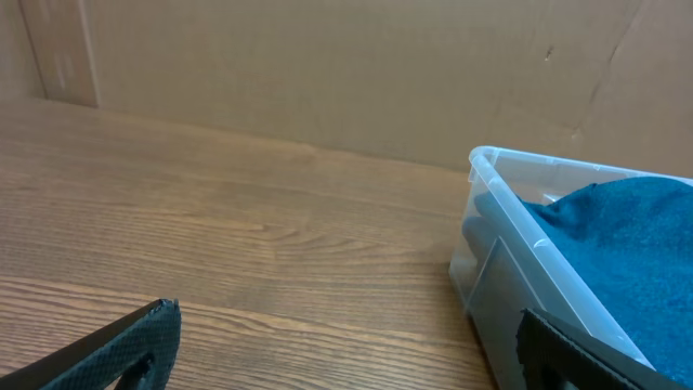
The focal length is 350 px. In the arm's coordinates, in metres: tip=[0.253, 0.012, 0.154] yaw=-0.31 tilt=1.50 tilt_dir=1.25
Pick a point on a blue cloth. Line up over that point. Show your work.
Blue cloth: pixel (617, 226)
Going straight down, the gripper lands: below the picture
Error right in the picture ≈ 0.237 m
Error up in the picture ≈ 0.174 m
Picture right, in the arm's axes = (cos(yaw), sin(yaw)) = (cos(-0.31), sin(-0.31)) = (0.952, -0.305)
Picture up, in the arm's axes = (-sin(yaw), cos(yaw)) = (0.305, 0.952)
Move = error right × picture right + error up × picture up = 0.237 × (0.952, -0.305) + 0.174 × (0.305, 0.952) = (0.279, 0.093) m
New position = tip + move = (0.253, 0.012) + (0.279, 0.093) = (0.532, 0.105) m
Distance to move = √(0.279² + 0.093²) = 0.294 m
Lined up before the move (within 0.02 m)? 0.294 ≥ 0.02, so no
